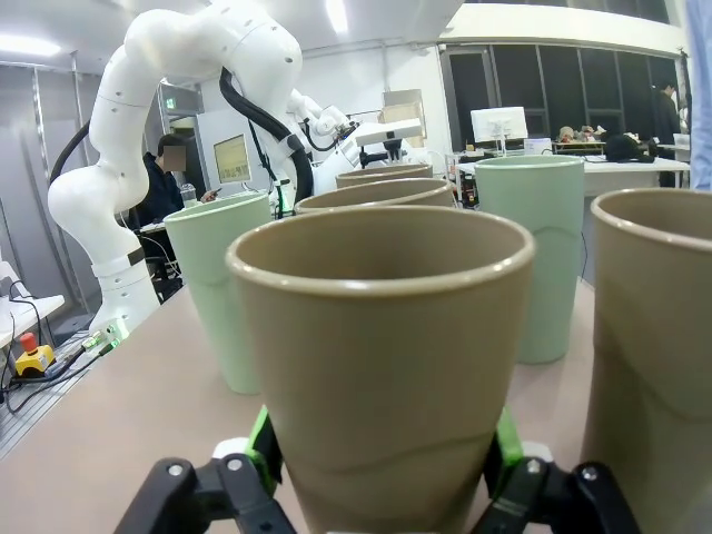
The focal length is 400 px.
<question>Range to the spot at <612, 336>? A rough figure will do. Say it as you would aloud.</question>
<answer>eleven centimetres</answer>
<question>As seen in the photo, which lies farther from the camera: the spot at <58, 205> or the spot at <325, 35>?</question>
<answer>the spot at <325, 35></answer>
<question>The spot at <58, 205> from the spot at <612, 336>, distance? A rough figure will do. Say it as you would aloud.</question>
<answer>seventy-five centimetres</answer>
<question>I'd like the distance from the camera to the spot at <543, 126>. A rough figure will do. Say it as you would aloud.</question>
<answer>five hundred forty-three centimetres</answer>
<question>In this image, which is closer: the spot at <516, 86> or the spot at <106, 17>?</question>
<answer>the spot at <106, 17></answer>
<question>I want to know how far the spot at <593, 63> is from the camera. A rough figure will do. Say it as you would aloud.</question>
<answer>four hundred ninety-eight centimetres</answer>
